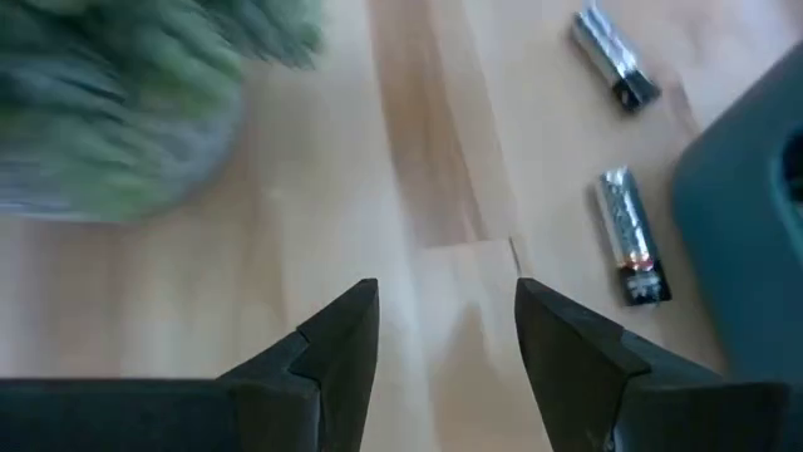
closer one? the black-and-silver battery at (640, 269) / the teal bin I'd say the teal bin.
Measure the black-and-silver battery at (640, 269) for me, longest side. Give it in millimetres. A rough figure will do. 50 mm, roughly.
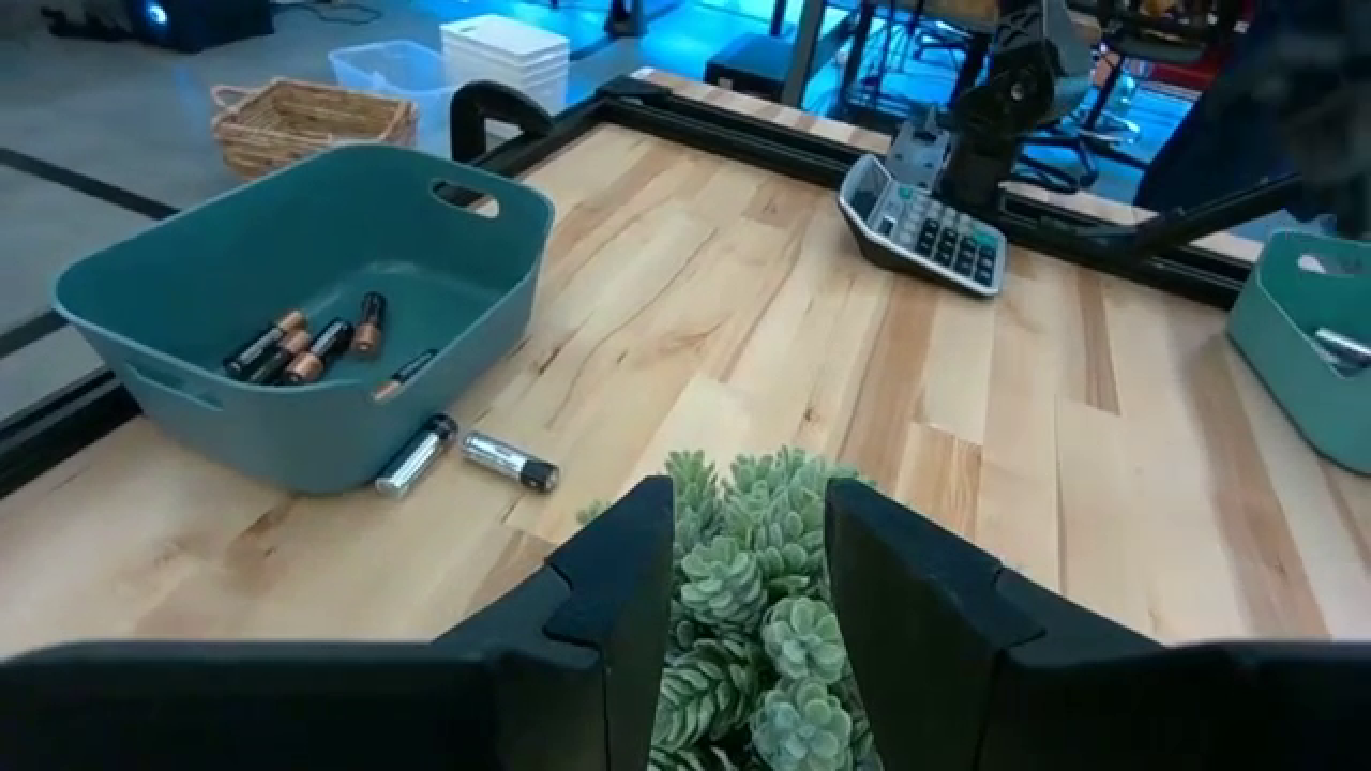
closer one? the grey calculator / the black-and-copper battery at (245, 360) I'd say the black-and-copper battery.
